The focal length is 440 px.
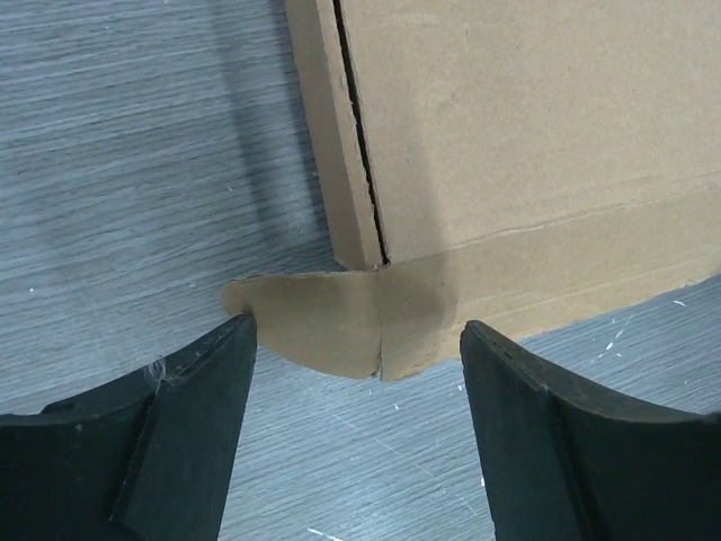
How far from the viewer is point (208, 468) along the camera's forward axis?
0.11 metres

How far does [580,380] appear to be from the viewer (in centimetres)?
9.2

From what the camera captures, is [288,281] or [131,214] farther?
[131,214]

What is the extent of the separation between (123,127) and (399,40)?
4.35 inches

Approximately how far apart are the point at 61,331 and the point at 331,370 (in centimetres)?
10.9

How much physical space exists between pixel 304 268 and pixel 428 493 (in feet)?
0.45

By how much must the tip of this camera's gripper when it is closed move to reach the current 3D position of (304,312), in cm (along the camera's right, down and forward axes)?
(-1.7, -0.3, 0.5)

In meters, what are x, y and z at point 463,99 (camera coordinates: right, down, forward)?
(0.031, -0.052, 0.133)

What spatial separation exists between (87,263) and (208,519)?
11.5 centimetres

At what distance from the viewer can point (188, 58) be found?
0.17 metres

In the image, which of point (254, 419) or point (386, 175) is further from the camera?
point (254, 419)

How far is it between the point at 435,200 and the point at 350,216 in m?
0.03

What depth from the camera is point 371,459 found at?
217 millimetres

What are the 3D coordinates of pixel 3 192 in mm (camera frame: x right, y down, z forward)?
(-131, -30, 160)

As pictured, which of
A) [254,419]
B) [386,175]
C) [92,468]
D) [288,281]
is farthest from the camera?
[254,419]

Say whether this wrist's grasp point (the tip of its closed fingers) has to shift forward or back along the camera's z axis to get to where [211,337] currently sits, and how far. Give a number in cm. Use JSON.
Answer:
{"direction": "back", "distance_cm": 2.7}

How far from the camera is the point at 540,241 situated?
0.15 meters

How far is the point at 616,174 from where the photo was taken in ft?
0.49

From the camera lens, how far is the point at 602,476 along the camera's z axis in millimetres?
63

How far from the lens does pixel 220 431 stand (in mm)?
114

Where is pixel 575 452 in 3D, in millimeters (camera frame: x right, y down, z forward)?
(34, 29, 70)

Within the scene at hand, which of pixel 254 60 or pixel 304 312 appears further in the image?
pixel 254 60

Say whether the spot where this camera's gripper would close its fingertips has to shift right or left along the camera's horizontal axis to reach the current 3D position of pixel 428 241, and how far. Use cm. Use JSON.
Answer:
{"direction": "right", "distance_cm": 2.3}

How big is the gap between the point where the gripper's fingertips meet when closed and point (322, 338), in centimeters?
1.5

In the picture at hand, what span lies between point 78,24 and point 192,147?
5.6cm

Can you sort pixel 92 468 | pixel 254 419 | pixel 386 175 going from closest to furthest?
pixel 92 468 < pixel 386 175 < pixel 254 419

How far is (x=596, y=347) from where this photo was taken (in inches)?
9.56
